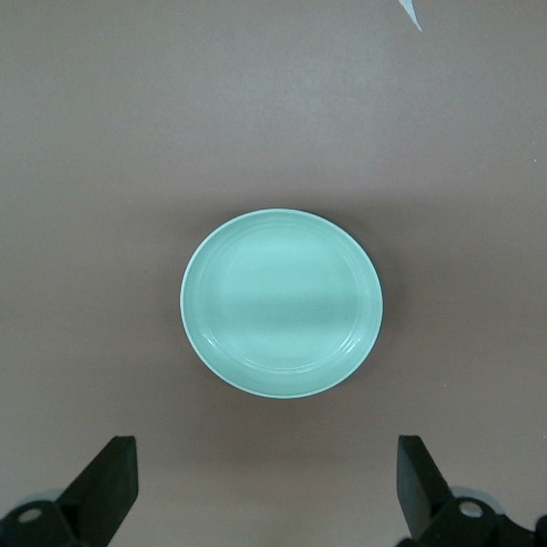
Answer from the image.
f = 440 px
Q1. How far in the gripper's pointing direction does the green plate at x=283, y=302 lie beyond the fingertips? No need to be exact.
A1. 0.29 metres

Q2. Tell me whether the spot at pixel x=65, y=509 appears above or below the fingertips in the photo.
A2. below

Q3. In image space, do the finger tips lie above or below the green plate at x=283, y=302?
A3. below

